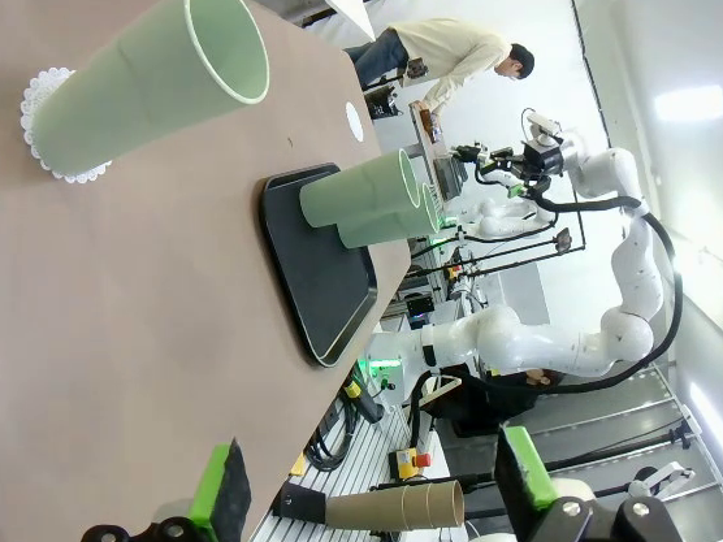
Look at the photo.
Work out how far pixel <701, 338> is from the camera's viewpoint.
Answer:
Pixel <701, 338> appears at a camera distance of 330 cm.
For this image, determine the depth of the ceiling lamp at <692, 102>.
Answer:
Judging by eye, the ceiling lamp at <692, 102> is 269 cm from the camera.
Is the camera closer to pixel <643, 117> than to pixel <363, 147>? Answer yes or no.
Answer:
No.
